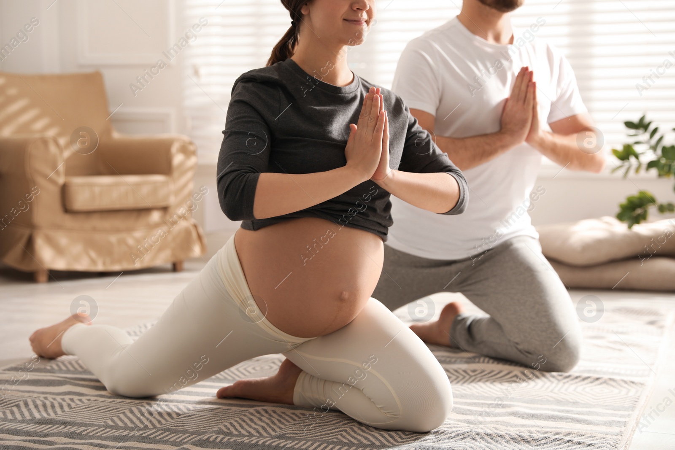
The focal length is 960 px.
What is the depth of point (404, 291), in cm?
285.9
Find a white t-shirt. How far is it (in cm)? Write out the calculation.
Location: (472, 112)
Edge pixels: (457, 257), (492, 43)
Size in pixels = √((492 − 457)² + (257 − 43)²) = 217 px
Actual size ≈ 63.7 cm
Distance from the camera = focal length × actual size / size in pixels = 960 × 63.7 / 217 = 281.8 cm
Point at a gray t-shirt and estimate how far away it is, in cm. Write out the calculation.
Location: (315, 143)
Edge pixels: (226, 129), (463, 175)
Size in pixels = √((463 − 226)² + (175 − 129)²) = 241 px
Actual size ≈ 54.8 cm
Distance from the camera = focal length × actual size / size in pixels = 960 × 54.8 / 241 = 218.3 cm
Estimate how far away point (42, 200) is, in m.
4.17
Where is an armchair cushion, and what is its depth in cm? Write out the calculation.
Location: (116, 193)
Edge pixels: (63, 194), (173, 190)
Size in pixels = √((173 − 63)² + (194 − 190)²) = 110 px
Actual size ≈ 49.6 cm
Distance from the camera = focal length × actual size / size in pixels = 960 × 49.6 / 110 = 432.9 cm
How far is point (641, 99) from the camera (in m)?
4.68
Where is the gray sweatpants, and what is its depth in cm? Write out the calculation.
Location: (500, 295)
Edge pixels: (384, 262), (579, 331)
Size in pixels = √((579 − 384)² + (331 − 262)²) = 207 px
Actual size ≈ 60.0 cm
Distance from the camera = focal length × actual size / size in pixels = 960 × 60.0 / 207 = 278.3 cm
